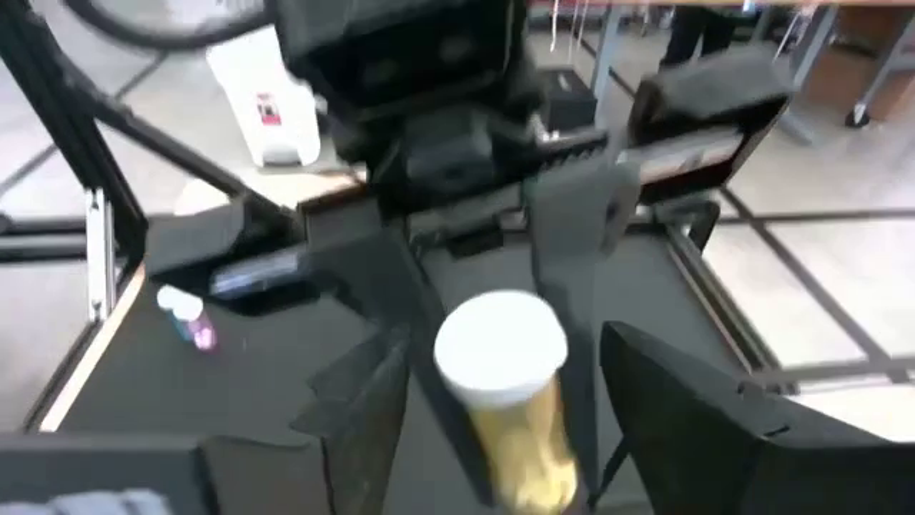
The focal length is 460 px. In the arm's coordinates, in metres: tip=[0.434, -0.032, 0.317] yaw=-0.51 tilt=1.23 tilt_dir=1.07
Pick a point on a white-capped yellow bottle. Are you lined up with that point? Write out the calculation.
White-capped yellow bottle: at (501, 341)
Going straight down, the gripper lands at: (504, 338)
Error right in the picture ≈ -0.002 m
Error up in the picture ≈ -0.005 m
Picture right, in the arm's axes = (cos(yaw), sin(yaw)) = (cos(-0.51), sin(-0.51)) = (0.873, -0.488)
Picture up, in the arm's axes = (-sin(yaw), cos(yaw)) = (0.488, 0.873)
Move = error right * picture right + error up * picture up = -0.002 * (0.873, -0.488) + (-0.005) * (0.488, 0.873) = (-0.004, -0.003) m
New position = tip + move = (0.434, -0.032) + (-0.004, -0.003) = (0.430, -0.035) m
Distance to move = sqrt((-0.004)^2 + (-0.003)^2) = 0.005 m
Lined up (within 0.02 m)? 0.005 < 0.02, so yes
